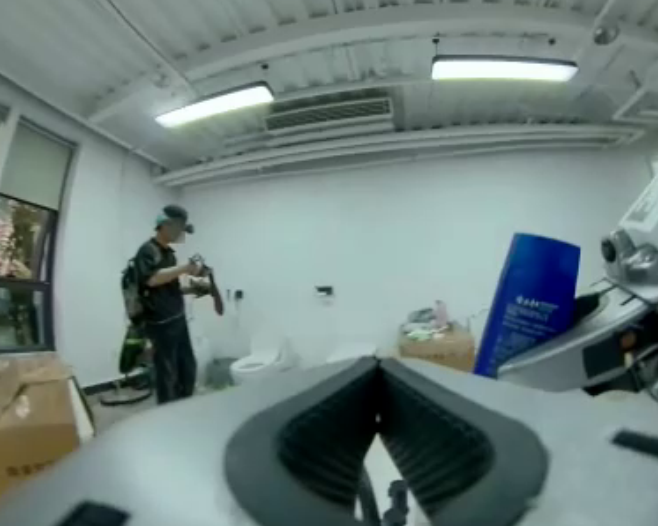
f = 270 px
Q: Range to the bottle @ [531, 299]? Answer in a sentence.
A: From the lens, the bottle @ [531, 299] is about 13.8 cm away.
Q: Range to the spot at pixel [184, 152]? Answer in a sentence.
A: From the lens, the spot at pixel [184, 152] is about 326.6 cm away.
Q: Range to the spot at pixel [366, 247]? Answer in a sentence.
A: From the lens, the spot at pixel [366, 247] is about 284.5 cm away.
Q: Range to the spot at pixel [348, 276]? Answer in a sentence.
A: From the lens, the spot at pixel [348, 276] is about 287.8 cm away.
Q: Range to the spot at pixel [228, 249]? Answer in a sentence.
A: From the lens, the spot at pixel [228, 249] is about 332.5 cm away.
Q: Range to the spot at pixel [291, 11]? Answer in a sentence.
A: From the lens, the spot at pixel [291, 11] is about 136.3 cm away.
